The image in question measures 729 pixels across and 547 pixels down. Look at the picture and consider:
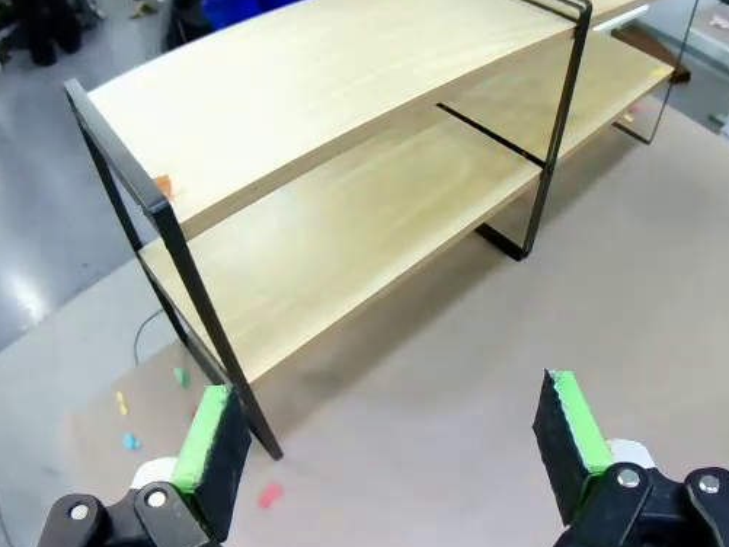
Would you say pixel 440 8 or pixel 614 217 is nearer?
pixel 440 8

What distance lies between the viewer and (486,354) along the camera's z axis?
600mm

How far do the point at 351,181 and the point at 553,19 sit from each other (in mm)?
266

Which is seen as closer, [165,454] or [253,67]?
[253,67]

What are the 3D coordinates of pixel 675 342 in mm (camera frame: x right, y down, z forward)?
(398, 91, 593)

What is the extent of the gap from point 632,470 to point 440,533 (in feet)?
1.453

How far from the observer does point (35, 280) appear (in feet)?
5.368

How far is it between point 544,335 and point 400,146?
0.932 feet

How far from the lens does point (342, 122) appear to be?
0.322 meters

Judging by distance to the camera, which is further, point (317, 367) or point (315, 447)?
point (317, 367)

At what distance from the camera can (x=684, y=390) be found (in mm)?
551

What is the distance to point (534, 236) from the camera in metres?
0.661

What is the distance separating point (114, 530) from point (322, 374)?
51.1cm

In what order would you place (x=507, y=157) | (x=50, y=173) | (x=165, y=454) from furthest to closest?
(x=50, y=173), (x=507, y=157), (x=165, y=454)

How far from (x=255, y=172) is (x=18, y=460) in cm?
137.2

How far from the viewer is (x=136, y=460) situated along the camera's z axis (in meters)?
0.526

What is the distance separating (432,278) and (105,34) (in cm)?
317.1

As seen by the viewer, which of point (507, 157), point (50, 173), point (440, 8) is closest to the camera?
point (440, 8)

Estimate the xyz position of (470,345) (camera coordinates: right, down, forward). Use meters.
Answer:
(0.125, 0.085, 0.610)

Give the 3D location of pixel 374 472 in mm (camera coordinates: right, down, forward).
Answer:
(9, 205, 520)

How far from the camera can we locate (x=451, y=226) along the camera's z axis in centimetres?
51.3

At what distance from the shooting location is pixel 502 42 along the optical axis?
1.281 feet

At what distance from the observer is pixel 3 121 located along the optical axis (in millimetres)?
2303
